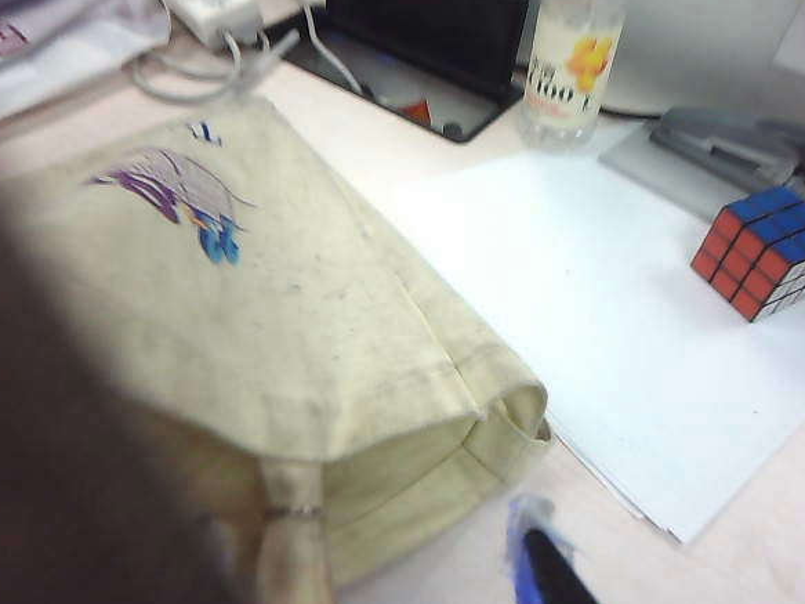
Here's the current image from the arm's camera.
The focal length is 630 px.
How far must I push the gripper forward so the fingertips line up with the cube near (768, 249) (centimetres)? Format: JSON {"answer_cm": 28}
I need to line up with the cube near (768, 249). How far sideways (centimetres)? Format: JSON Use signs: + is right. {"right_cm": 21}
